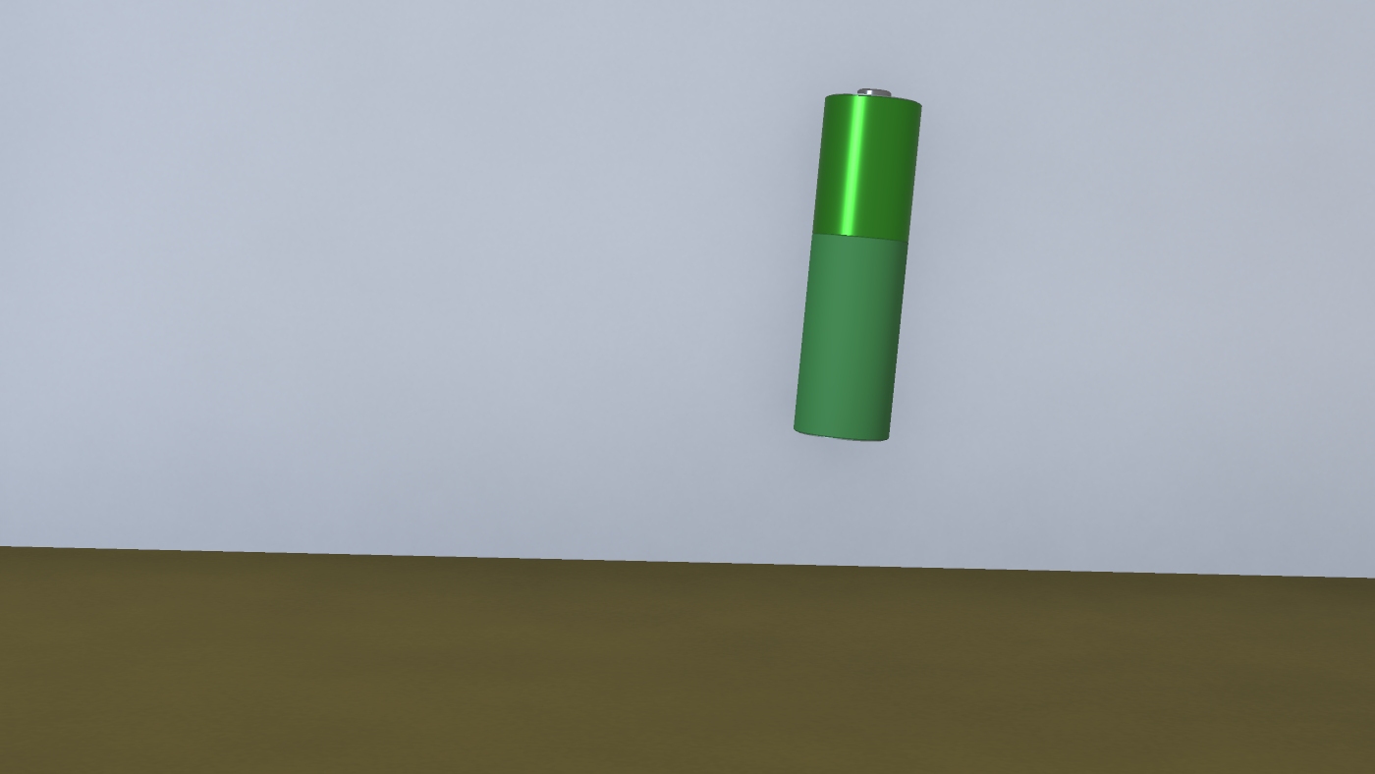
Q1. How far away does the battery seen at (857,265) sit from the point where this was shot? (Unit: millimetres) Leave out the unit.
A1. 250

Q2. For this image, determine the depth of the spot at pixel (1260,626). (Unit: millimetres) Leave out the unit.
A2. 228

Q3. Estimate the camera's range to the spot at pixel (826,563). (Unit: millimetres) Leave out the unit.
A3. 267

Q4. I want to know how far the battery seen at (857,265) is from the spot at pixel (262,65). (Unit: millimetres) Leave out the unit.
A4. 95

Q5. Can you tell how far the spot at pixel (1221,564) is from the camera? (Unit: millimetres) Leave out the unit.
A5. 267

